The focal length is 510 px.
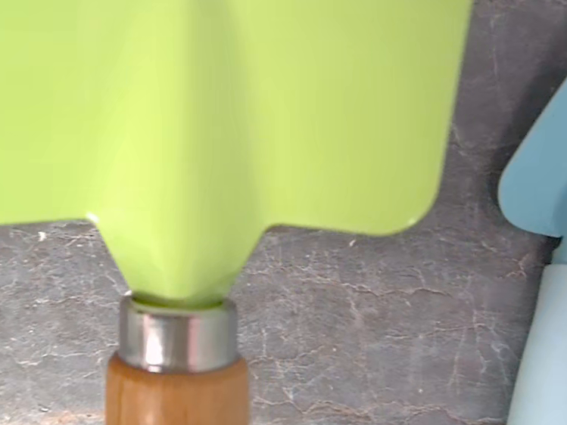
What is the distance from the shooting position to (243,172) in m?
0.08

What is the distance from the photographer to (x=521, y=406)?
0.779ft

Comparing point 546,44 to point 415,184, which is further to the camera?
point 546,44

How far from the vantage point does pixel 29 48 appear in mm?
65

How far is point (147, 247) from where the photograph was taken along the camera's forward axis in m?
0.07

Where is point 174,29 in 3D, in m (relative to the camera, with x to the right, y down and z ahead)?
(-0.015, -0.023, 0.070)

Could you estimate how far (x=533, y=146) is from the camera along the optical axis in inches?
10.07

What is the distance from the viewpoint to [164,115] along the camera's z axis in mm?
71

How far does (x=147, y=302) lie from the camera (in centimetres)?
7.4

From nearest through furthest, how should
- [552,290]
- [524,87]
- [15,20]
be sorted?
[15,20]
[552,290]
[524,87]

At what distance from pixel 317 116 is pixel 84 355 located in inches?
8.14

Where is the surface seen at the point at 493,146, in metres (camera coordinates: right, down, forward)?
(0.092, -0.027, 0.267)

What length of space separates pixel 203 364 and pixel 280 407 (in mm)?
188

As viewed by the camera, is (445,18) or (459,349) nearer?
(445,18)

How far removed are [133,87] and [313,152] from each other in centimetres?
2.7

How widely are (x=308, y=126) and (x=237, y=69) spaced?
0.042ft

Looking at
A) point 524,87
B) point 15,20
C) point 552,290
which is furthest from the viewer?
point 524,87

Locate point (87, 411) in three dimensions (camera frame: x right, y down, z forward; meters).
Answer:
(-0.099, 0.094, 0.235)

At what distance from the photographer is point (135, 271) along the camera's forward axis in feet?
0.24

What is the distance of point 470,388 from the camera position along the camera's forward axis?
25.7 centimetres

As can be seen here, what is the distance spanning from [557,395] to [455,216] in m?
0.08

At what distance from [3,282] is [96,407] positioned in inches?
3.04

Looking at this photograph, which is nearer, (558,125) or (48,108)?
(48,108)
